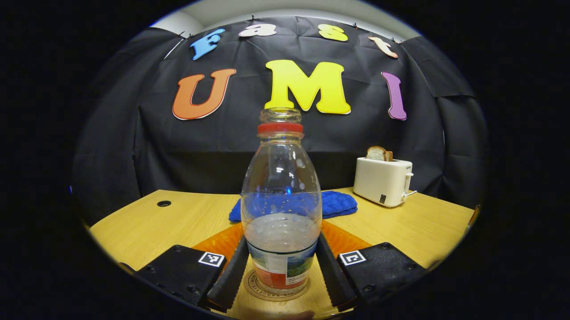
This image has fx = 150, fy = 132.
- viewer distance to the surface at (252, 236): 8.4 centimeters
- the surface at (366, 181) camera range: 42.8 centimeters
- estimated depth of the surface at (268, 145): 8.9 centimeters
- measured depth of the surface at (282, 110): 8.9 centimeters
